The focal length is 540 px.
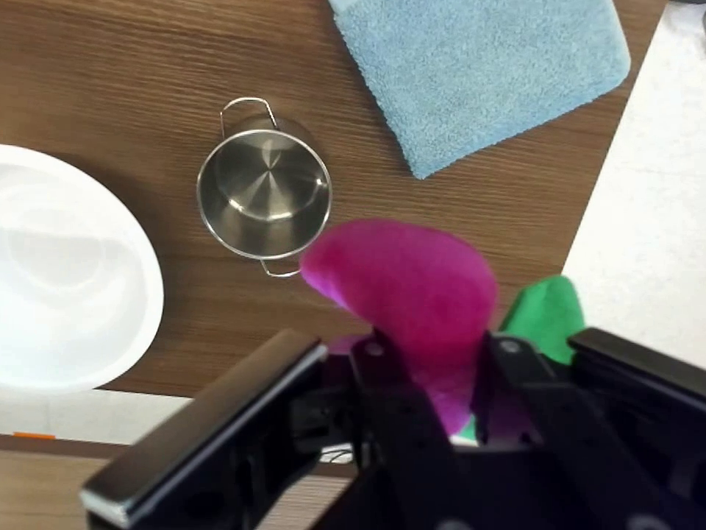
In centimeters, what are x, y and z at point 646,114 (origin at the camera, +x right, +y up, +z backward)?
(65.1, 33.5, -123.2)

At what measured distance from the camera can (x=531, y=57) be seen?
393 millimetres

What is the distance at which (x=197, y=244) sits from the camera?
0.46 m

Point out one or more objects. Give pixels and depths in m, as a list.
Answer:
- plush toy [407,288]: 0.149 m

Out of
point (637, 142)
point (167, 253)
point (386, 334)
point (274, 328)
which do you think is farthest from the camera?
point (637, 142)

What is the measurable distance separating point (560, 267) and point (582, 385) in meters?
0.39

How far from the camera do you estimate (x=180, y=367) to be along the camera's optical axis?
20.03 inches

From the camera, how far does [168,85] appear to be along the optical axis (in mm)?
401

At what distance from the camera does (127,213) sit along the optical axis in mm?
373

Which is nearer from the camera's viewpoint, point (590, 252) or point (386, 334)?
point (386, 334)

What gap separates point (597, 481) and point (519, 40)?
368 mm

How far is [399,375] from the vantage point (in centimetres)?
11.9

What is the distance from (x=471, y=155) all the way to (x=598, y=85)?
0.338 feet

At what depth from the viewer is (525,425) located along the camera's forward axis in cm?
10.4

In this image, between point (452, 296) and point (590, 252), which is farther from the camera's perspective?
point (590, 252)

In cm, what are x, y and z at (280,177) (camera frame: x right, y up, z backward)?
(-5.9, 7.0, -43.2)

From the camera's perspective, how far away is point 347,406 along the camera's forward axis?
11.9cm

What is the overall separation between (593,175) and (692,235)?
3.712ft
